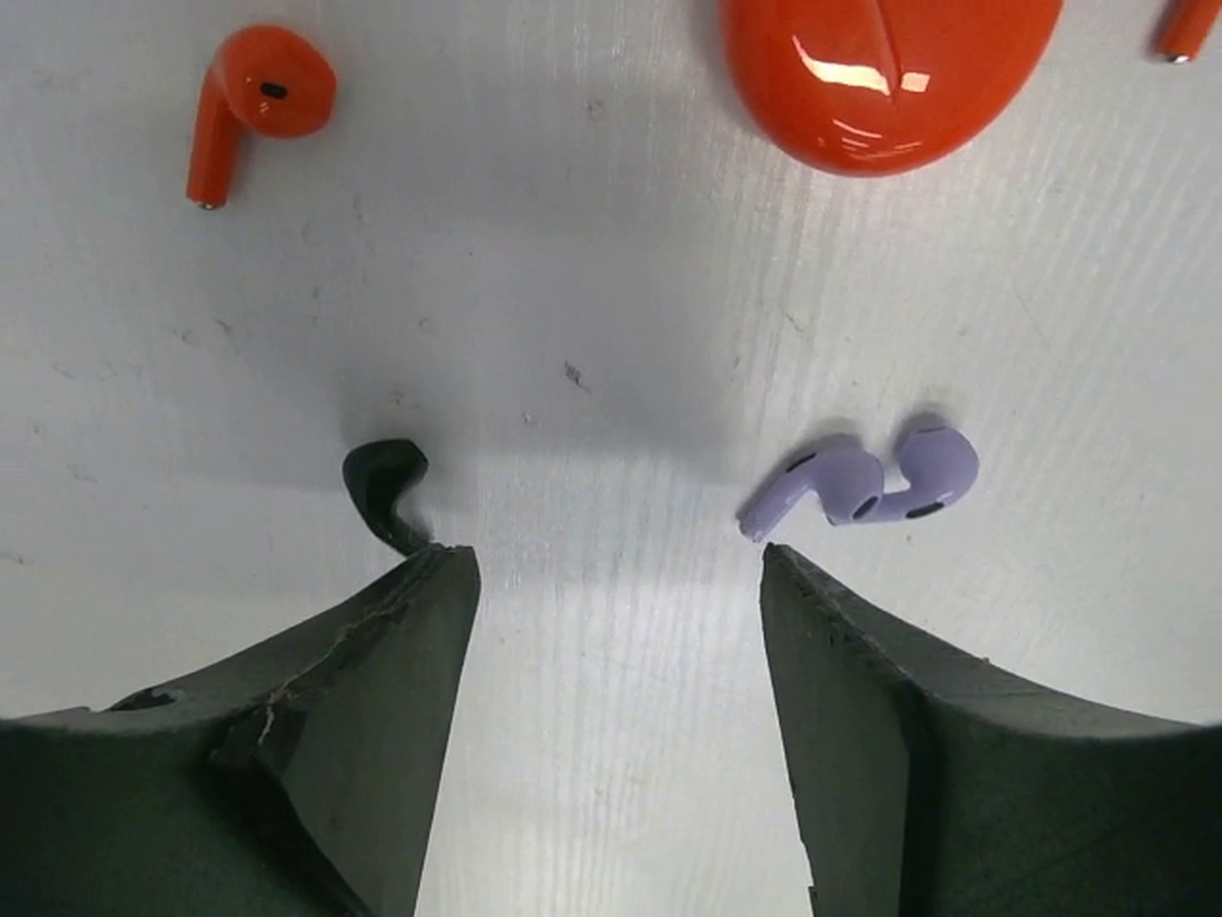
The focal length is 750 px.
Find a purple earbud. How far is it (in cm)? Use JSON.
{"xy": [842, 472], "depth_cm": 15.6}
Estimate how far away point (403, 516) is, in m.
0.162
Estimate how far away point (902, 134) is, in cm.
11.2
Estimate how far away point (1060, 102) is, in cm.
12.7
